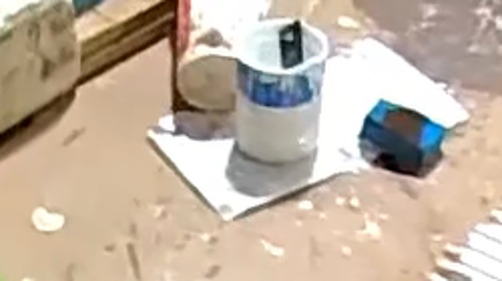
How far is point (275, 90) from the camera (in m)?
0.866
